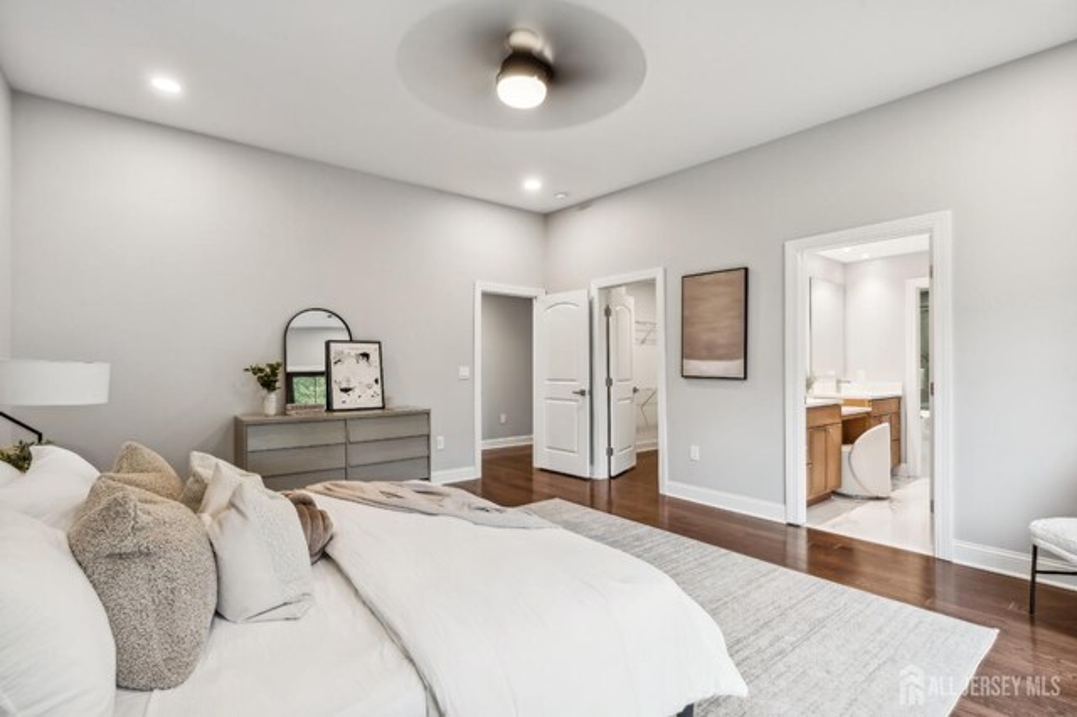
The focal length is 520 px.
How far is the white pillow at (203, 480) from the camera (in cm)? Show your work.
Opposite edges: (184, 484), (263, 484)
Physical size ≈ 27.4 cm
Size in the image = 263 − 184 = 79 px
Depth = focal length × physical size ÷ size in the image = 520 × 27.4 ÷ 79 = 180.4 cm
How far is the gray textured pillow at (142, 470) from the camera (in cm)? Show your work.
Opposite edges: (102, 473), (180, 498)
Physical size ≈ 29.7 cm
Size in the image = √((180 − 102)² + (498 − 473)²) = 82 px
Depth = focal length × physical size ÷ size in the image = 520 × 29.7 ÷ 82 = 188.3 cm
